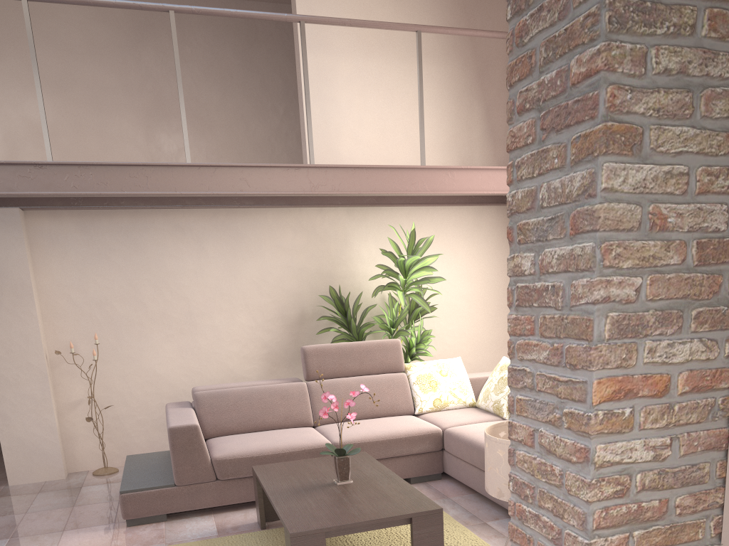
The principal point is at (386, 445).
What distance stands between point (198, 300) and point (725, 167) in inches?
178

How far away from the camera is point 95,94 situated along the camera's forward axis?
20.7ft

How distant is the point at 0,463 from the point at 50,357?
1.34 m

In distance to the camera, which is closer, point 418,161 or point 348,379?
point 348,379

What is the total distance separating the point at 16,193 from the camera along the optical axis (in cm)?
412

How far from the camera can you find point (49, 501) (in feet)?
14.8

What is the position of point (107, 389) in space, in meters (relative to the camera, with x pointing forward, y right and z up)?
(5.22, -2.26, 0.45)

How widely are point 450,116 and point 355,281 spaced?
1725 mm

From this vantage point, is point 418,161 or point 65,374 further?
point 418,161

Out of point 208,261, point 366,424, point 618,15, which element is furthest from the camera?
point 208,261

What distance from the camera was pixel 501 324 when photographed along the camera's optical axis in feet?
20.5

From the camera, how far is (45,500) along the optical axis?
455 cm

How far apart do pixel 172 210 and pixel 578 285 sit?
4.46 metres

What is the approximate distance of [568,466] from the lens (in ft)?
5.34

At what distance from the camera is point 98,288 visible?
5.05 metres

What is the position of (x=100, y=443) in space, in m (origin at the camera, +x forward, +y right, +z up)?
(5.16, -2.28, 0.02)

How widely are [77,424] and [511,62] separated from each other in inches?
181

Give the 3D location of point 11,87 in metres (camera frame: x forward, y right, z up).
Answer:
(6.09, -3.53, 3.38)

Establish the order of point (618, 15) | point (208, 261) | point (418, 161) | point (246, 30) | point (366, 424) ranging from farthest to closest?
point (246, 30), point (418, 161), point (208, 261), point (366, 424), point (618, 15)

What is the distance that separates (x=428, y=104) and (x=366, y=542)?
4195 mm

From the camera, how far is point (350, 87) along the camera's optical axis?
544cm

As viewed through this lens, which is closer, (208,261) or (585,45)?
(585,45)

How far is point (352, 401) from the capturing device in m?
3.25
